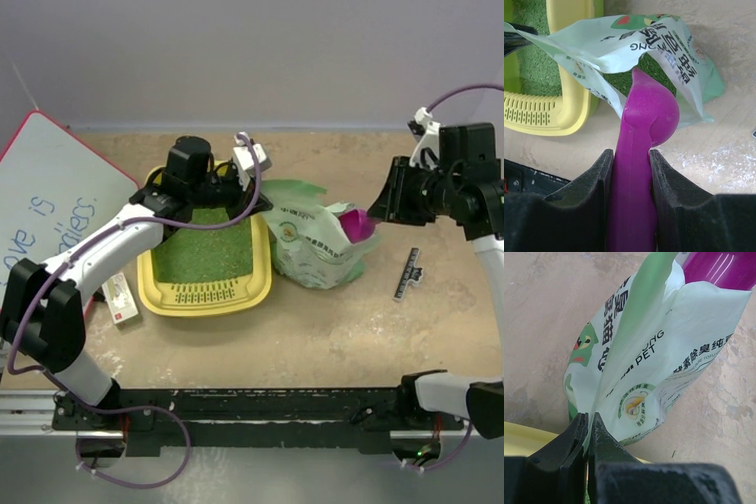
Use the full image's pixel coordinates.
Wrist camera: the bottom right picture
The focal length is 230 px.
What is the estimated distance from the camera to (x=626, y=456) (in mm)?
78

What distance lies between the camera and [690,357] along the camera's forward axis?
0.179 meters

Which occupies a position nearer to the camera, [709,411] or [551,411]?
[551,411]

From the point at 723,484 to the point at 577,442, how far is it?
0.068 meters

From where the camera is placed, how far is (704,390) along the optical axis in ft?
1.361

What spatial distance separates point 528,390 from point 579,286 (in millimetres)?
242

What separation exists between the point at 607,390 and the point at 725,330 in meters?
0.098

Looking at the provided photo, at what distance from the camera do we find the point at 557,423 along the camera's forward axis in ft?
1.127

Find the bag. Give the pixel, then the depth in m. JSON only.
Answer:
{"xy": [648, 373], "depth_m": 0.169}

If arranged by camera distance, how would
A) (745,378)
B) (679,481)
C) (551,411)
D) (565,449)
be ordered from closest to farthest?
(679,481), (565,449), (551,411), (745,378)

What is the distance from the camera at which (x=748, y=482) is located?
36.8 cm

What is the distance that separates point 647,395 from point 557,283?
0.378m

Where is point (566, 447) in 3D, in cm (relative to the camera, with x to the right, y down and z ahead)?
(-2.4, 2.7, 8.4)

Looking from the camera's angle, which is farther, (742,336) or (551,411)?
(742,336)

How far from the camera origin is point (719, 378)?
43.1 centimetres

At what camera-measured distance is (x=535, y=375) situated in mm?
367

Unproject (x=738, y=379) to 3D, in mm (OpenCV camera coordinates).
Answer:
(195, 3, 437)

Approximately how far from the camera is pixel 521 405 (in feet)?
1.124
